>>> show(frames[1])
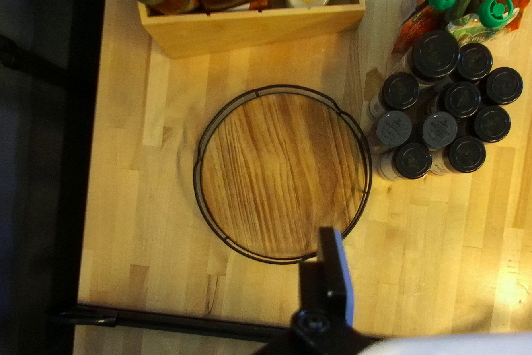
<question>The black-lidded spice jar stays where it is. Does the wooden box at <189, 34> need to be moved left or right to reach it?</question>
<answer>right</answer>
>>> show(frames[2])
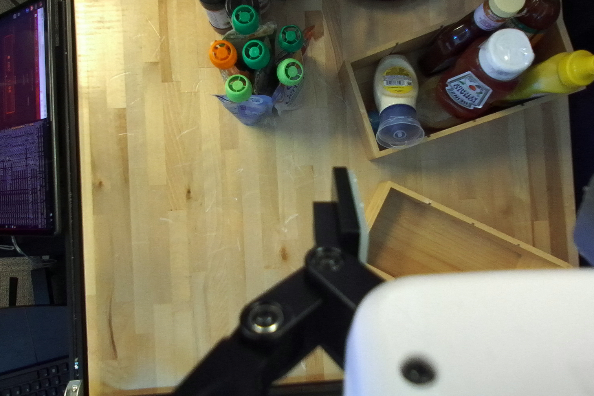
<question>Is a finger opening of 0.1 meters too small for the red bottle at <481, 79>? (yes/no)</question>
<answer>no</answer>
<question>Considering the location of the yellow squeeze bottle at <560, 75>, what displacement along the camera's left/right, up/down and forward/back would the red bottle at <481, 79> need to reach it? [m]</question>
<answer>right 0.086 meters, up 0.002 meters, back 0.010 meters</answer>
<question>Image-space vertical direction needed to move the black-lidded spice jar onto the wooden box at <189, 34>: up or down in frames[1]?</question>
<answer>up</answer>
